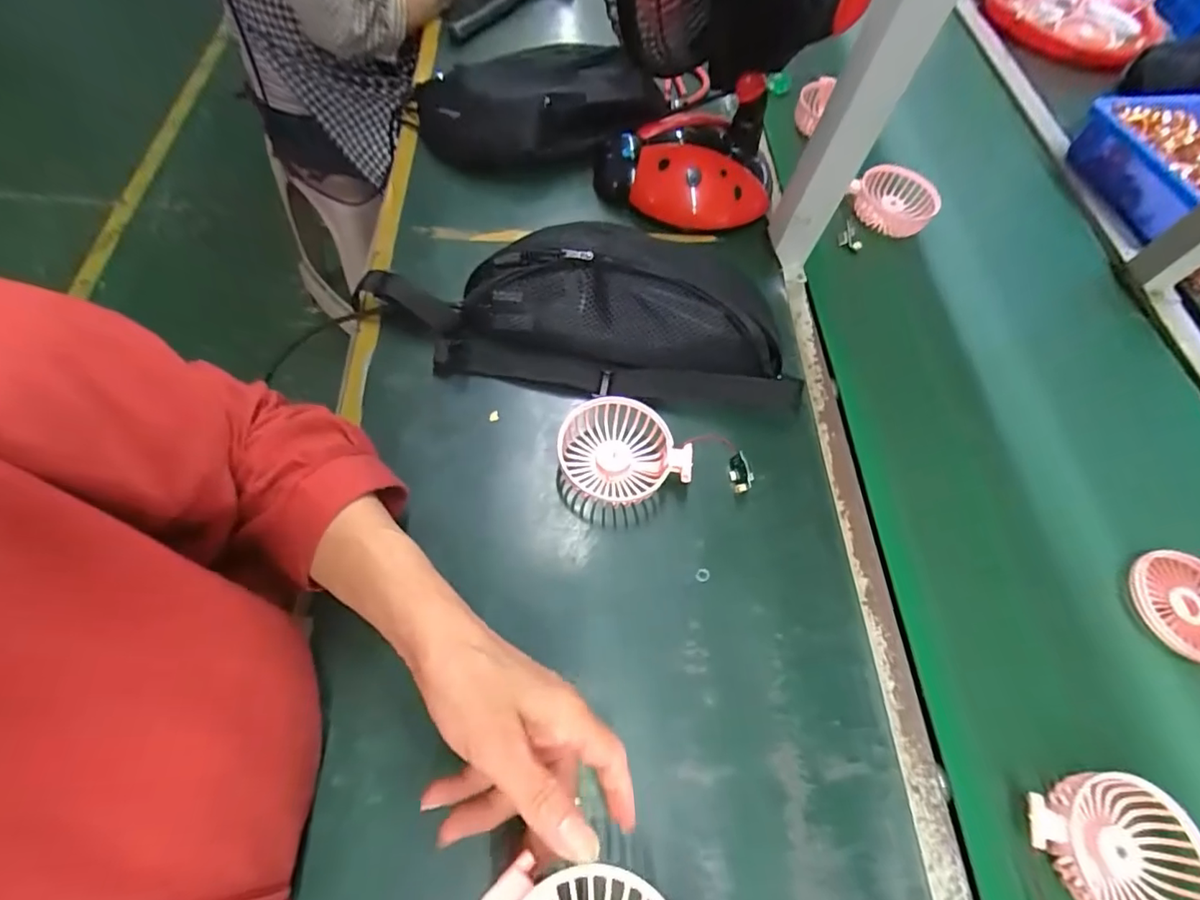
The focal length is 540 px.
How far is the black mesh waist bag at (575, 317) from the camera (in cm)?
46.3
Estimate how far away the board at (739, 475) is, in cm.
43.7
